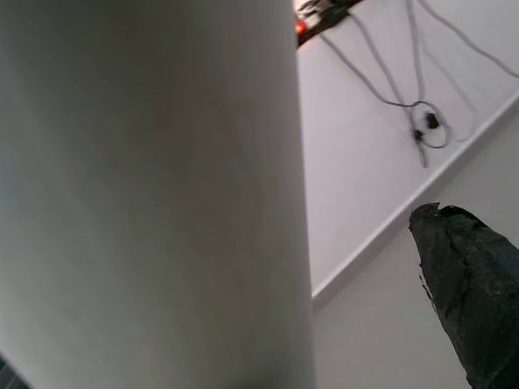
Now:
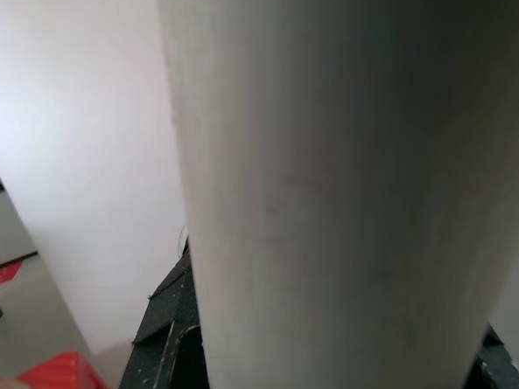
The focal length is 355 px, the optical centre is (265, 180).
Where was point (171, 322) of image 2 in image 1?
on the gripper
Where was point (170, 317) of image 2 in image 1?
on the gripper
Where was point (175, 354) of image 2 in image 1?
moved
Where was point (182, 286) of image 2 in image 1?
on the gripper
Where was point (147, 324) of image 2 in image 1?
on the gripper
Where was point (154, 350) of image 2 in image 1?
on the gripper
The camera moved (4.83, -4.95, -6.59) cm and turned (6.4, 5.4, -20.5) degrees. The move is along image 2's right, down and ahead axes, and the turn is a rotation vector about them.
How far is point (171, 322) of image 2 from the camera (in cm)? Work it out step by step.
In image 1: it moves with the camera, so can't triangulate
Depth by eye ~ 6.5 cm
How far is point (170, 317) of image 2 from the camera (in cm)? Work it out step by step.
In image 1: it moves with the camera, so can't triangulate
Depth by eye ~ 6.6 cm
